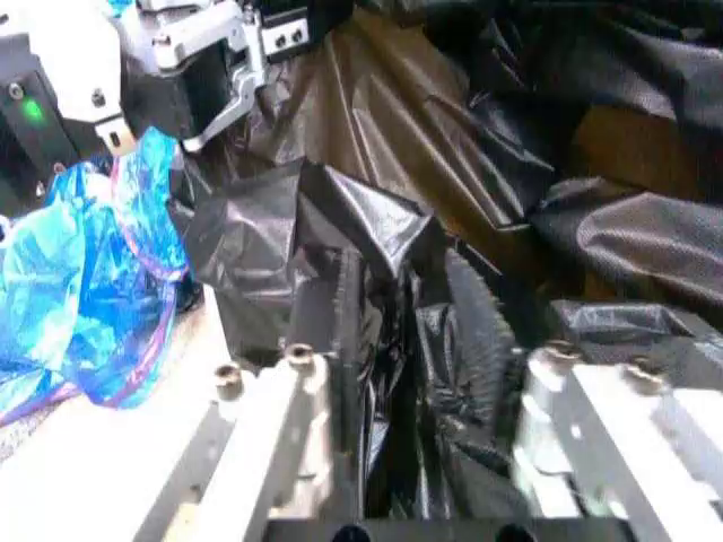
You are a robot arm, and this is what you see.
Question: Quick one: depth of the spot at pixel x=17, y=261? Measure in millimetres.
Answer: about 536 mm

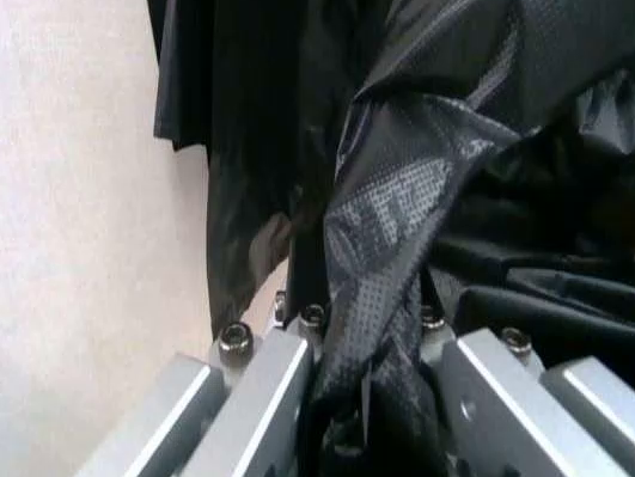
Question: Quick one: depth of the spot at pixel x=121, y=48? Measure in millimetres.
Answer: about 273 mm

